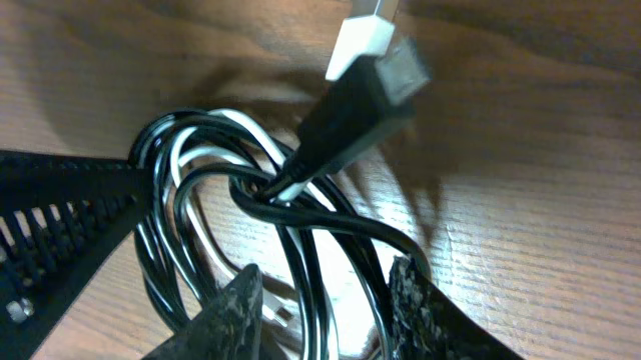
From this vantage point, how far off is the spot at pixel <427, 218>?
Estimated at 0.118 m.

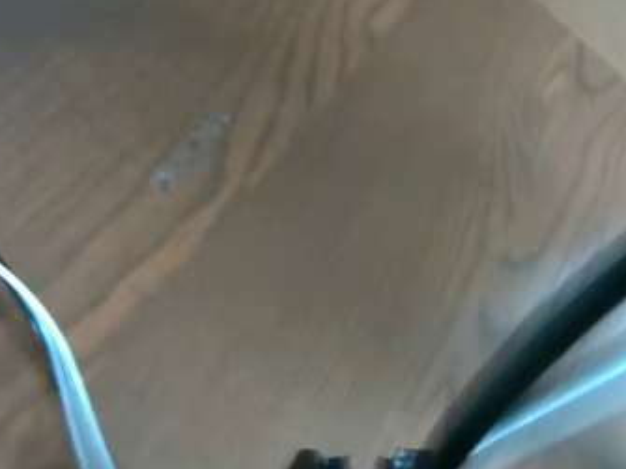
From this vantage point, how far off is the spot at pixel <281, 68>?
Estimated at 0.475 m.

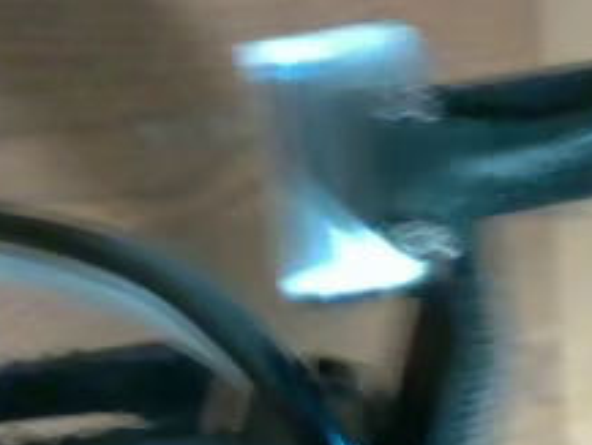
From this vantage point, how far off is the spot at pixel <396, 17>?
Estimated at 0.607 m.

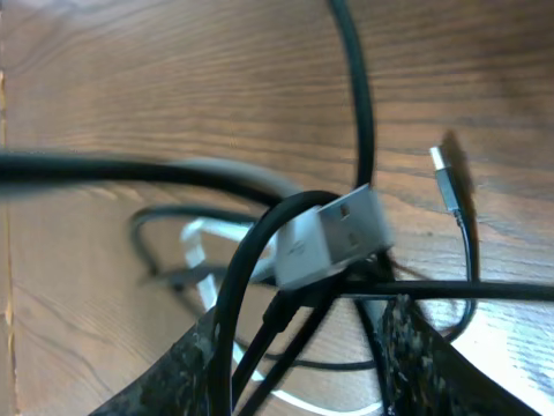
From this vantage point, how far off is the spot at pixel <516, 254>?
Estimated at 0.173 m.

